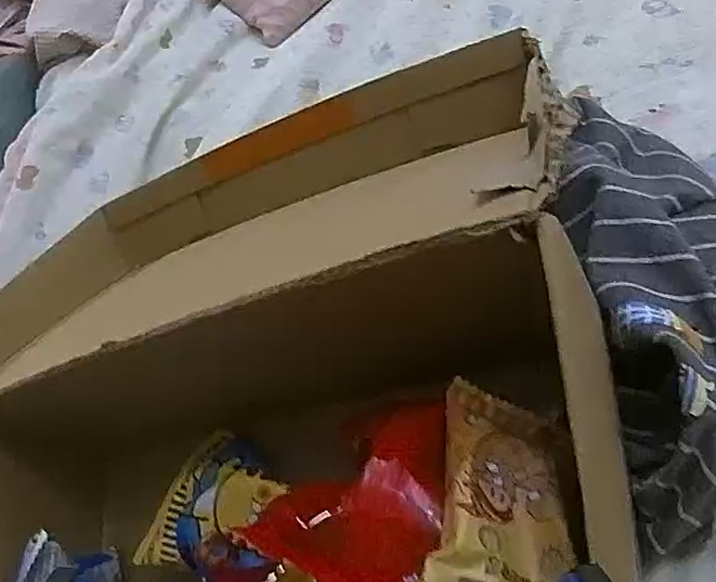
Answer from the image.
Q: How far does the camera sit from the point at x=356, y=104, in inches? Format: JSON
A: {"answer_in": 13.8}
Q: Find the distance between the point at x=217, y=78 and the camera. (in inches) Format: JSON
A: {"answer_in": 26.2}
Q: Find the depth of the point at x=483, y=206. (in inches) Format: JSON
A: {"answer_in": 7.3}
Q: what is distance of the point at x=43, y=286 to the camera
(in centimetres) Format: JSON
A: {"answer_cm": 35.7}
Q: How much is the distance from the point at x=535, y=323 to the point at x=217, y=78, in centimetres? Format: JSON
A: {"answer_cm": 54.1}
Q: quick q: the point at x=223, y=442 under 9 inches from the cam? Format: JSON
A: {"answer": false}
